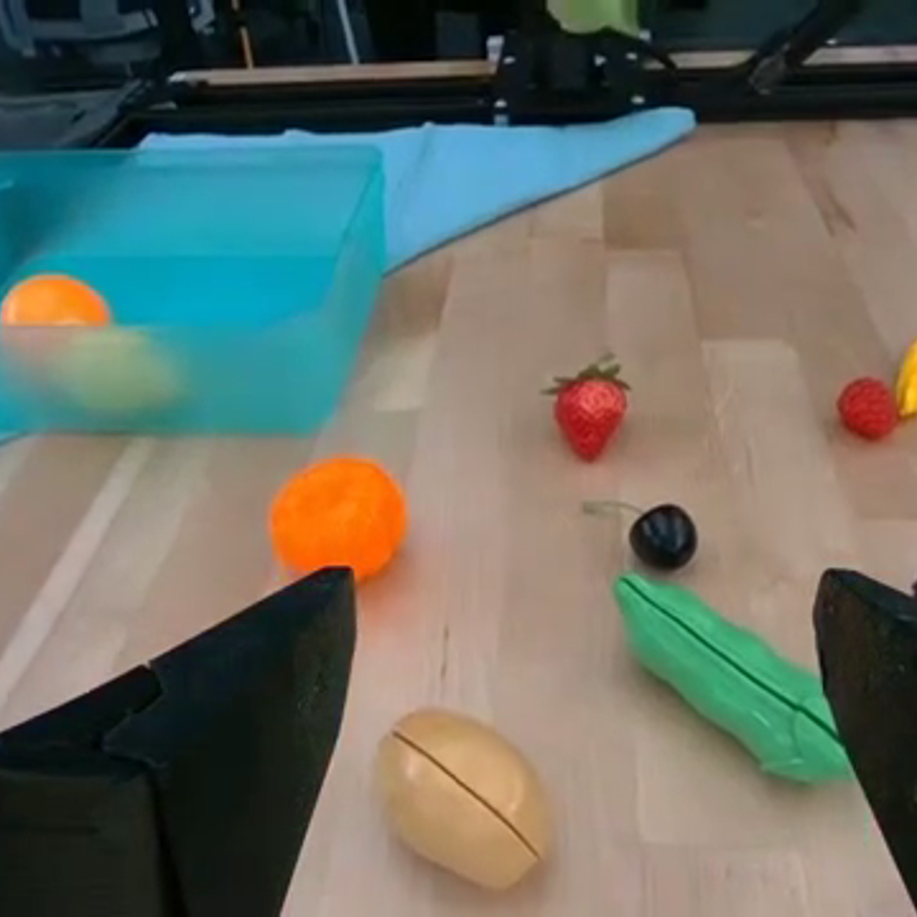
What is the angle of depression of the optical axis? about 42°
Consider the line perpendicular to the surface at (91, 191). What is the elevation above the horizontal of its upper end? about 9°
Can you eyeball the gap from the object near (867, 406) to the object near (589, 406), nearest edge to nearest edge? about 9.6 centimeters
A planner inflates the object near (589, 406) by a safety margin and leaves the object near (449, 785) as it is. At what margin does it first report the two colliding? about 15.2 centimeters
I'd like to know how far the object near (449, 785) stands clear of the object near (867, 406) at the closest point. about 22.4 centimeters
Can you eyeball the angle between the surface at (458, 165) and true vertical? about 89°
